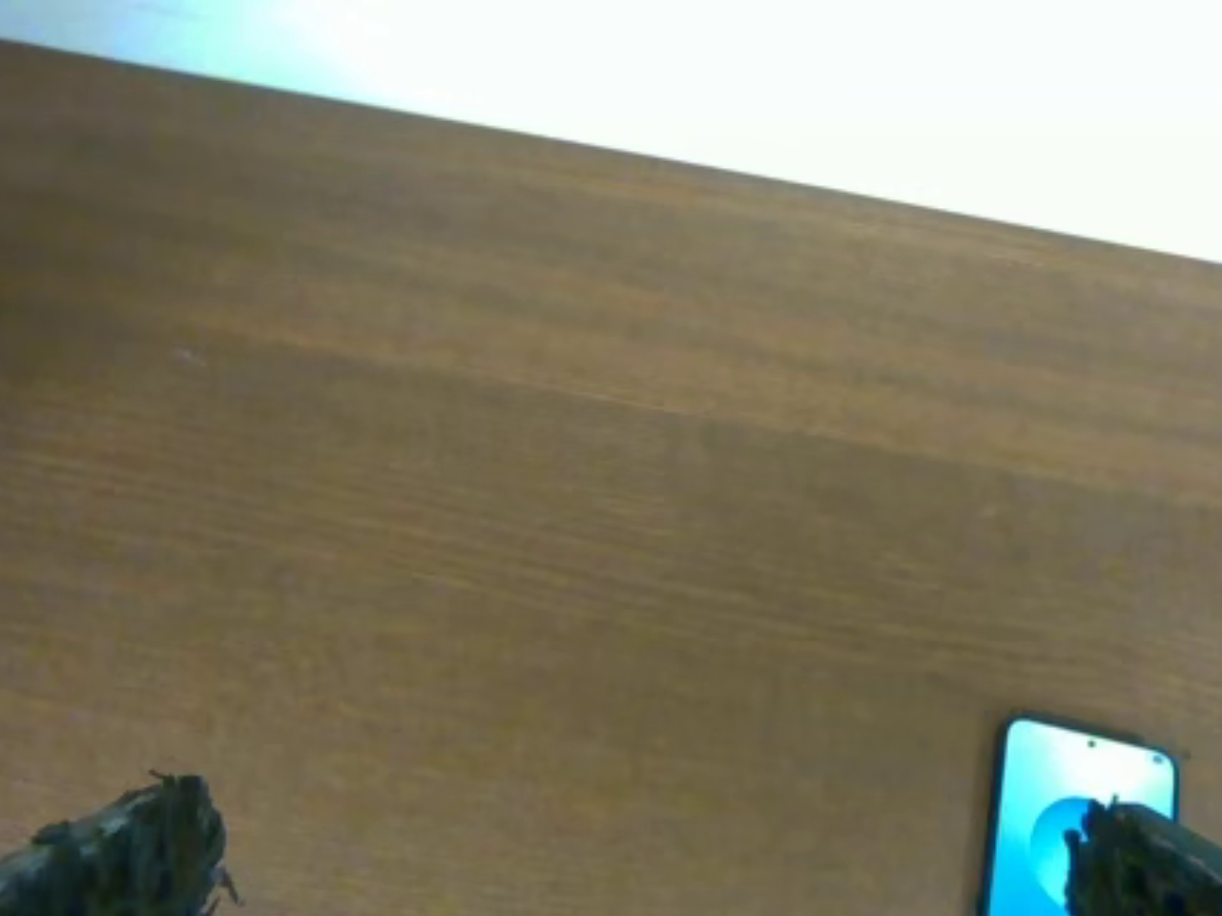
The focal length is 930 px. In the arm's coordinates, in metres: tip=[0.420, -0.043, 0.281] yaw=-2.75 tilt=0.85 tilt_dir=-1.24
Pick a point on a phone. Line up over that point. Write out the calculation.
Phone: at (1068, 768)
Spot straight below the gripper: (603, 889)
Error right in the image ≈ 0.191 m
Error up in the image ≈ 0.049 m
Image right, in the arm's axes = (cos(yaw), sin(yaw)) = (cos(-2.75), sin(-2.75)) = (-0.924, -0.382)
Image up, in the arm's axes = (-sin(yaw), cos(yaw)) = (0.382, -0.924)
Move = error right × image right + error up × image up = 0.191 × (-0.924, -0.382) + 0.049 × (0.382, -0.924) = (-0.158, -0.118) m
Goal = tip + move = (0.420, -0.043) + (-0.158, -0.118) = (0.262, -0.161) m
Distance to move = √((-0.158)² + (-0.118)²) = 0.197 m
Already lined up (within 0.02 m)? 0.197 ≥ 0.02, so no
